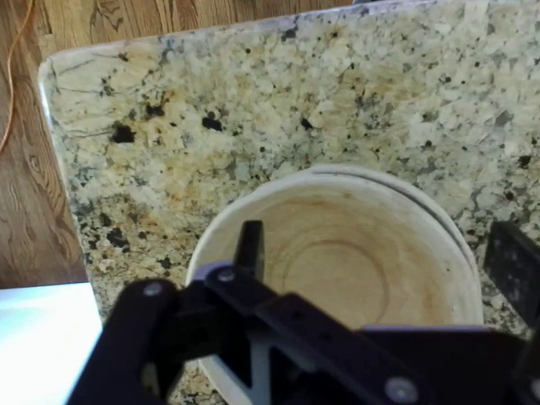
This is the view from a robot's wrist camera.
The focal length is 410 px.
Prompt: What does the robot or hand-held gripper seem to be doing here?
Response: Hovering over or reaching into a container

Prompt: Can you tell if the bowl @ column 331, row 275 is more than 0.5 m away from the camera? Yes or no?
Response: No

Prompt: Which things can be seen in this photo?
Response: A black gripper, a round beige bowl, a speckled stone countertop, a wood floor, an orange cord and a bright white surface.

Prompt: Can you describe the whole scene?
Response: A black gripper is held above a round, empty-looking beige bowl on a speckled stone countertop. Beyond the counter's edge there is a brown wood floor with a thin orange cord on it. A bright white surface shows at the lower left.

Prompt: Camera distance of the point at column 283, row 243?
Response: Roughly 0.343 m

